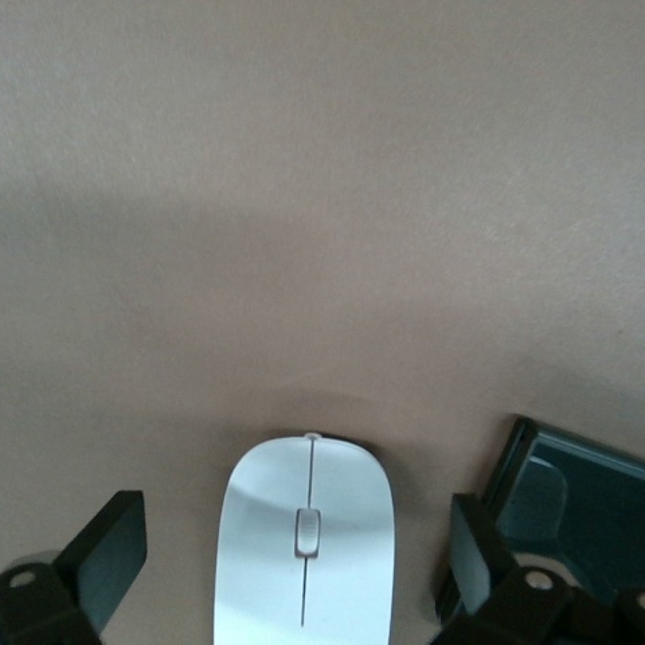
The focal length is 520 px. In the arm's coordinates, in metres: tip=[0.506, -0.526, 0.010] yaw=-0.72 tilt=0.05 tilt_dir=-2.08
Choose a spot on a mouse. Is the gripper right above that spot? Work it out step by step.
Mouse: pixel (307, 523)
Spot straight below the gripper: (298, 525)
Gap right in the image ≈ 0.003 m
Gap up in the image ≈ 0.004 m
Image right, in the arm's axes = (cos(yaw), sin(yaw)) = (cos(-0.72), sin(-0.72)) = (0.752, -0.659)
Image up, in the arm's axes = (-sin(yaw), cos(yaw)) = (0.659, 0.752)
Move = gap right × image right + gap up × image up = 0.003 × (0.752, -0.659) + 0.004 × (0.659, 0.752) = (0.005, 0.001) m
New position = tip + move = (0.506, -0.526) + (0.005, 0.001) = (0.511, -0.525) m
Distance to move = √(0.005² + 0.001²) = 0.005 m
Lined up (within 0.02 m)? 0.005 < 0.02, so yes
